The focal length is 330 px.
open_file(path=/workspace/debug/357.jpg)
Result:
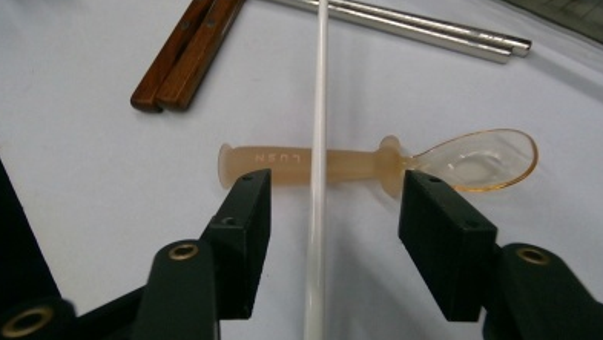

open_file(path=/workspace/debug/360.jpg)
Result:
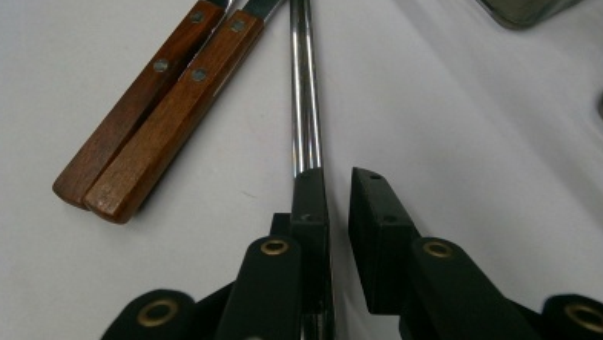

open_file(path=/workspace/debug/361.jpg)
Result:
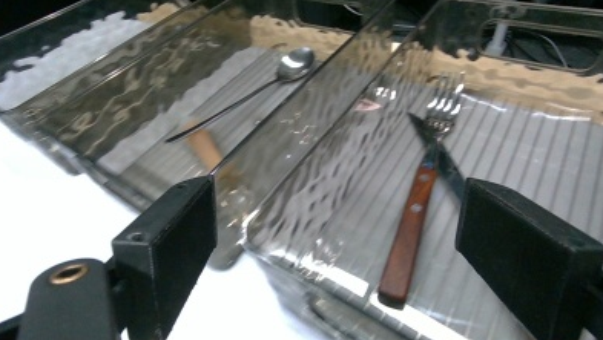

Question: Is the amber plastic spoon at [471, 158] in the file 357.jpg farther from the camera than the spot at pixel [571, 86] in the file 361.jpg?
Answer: No.

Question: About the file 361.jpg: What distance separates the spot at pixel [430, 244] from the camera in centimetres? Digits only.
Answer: 20.9

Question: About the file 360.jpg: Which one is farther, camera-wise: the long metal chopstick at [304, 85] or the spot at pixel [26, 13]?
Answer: spot at pixel [26, 13]

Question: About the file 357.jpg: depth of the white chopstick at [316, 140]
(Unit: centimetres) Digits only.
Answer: 14.8

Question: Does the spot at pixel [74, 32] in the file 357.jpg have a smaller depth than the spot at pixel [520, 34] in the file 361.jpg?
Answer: Yes.

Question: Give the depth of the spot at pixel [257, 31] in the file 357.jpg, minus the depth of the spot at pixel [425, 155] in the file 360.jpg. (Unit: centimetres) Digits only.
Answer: 8.2

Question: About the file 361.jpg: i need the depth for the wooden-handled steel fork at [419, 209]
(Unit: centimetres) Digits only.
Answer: 21.7

